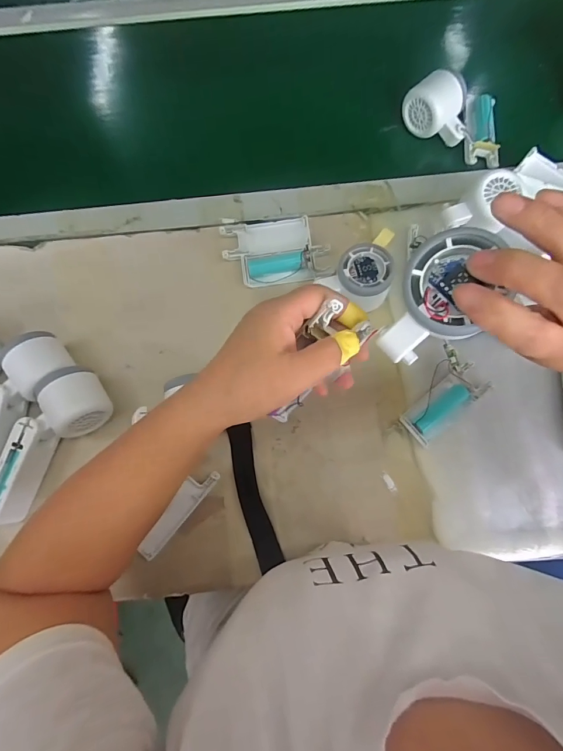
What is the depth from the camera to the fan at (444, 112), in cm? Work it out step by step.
Edges: (404, 95), (499, 146)
True size across the line of sight ≈ 13.3 cm
Apparent size = √((499 − 404)² + (146 − 95)²) = 108 px
Focal length ≈ 390 px
Distance from the camera = focal length × true size / apparent size = 390 × 13.3 / 108 = 48.0 cm
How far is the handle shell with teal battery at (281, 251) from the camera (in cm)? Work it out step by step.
Edges: (222, 258), (328, 246)
True size across the line of sight ≈ 12.5 cm
Apparent size = √((328 − 222)² + (258 − 246)²) = 107 px
Distance from the camera = focal length × true size / apparent size = 390 × 12.5 / 107 = 45.6 cm
